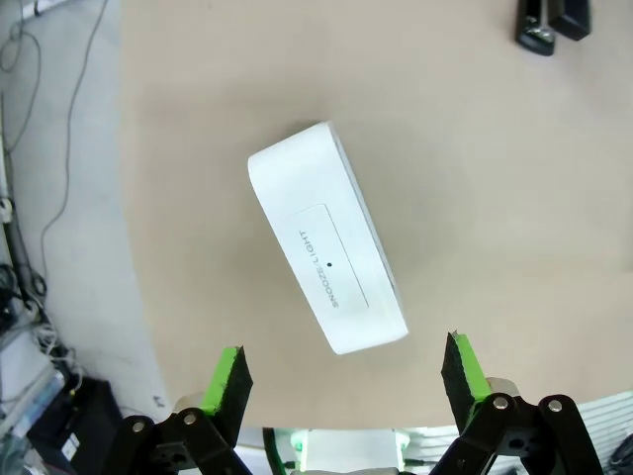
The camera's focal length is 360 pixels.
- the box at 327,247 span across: 0.048 metres
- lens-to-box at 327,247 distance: 0.186 metres
